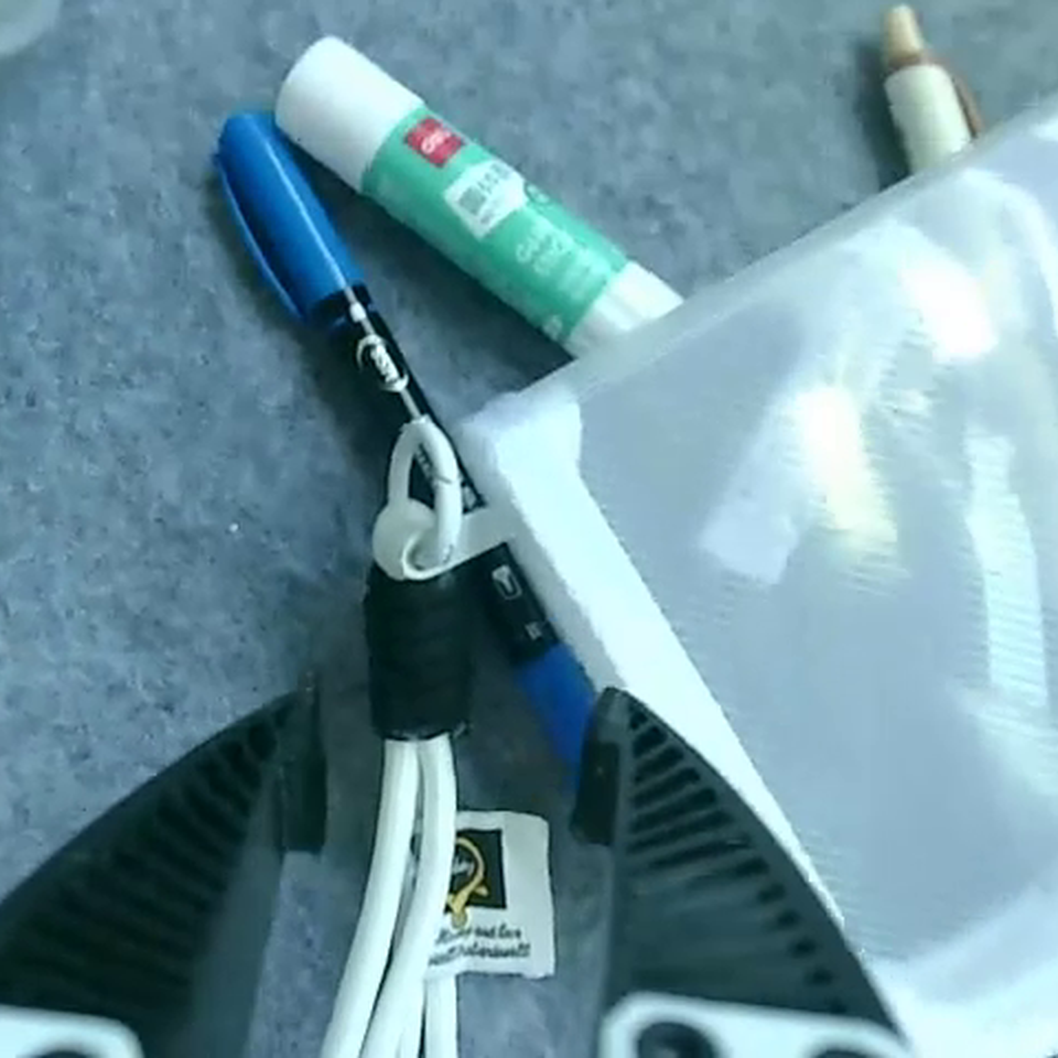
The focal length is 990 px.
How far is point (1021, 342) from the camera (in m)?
0.175
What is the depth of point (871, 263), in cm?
17.6
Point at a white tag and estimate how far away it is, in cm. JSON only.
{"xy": [497, 924], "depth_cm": 17.4}
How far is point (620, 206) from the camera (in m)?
0.191
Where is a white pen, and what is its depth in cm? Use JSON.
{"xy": [937, 122], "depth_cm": 18.2}
